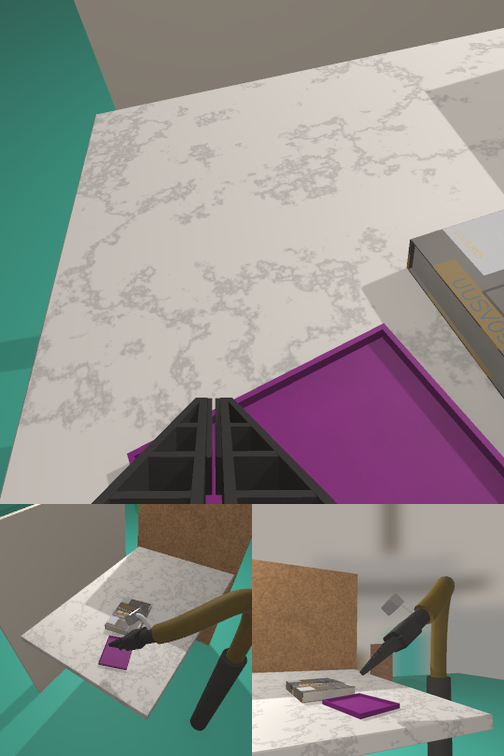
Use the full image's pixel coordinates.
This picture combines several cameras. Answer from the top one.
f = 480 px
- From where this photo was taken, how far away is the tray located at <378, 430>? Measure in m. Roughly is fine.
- Looks like 0.22 meters.
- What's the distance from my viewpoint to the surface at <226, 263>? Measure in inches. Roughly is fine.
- Roughly 12 inches.
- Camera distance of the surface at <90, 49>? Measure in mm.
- I'd estimate 2261 millimeters.
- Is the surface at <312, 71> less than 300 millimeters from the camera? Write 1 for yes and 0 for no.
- 0
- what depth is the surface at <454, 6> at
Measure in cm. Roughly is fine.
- It's roughly 57 centimeters from the lens.
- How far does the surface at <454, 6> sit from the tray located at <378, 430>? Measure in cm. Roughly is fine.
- My estimate is 54 centimeters.
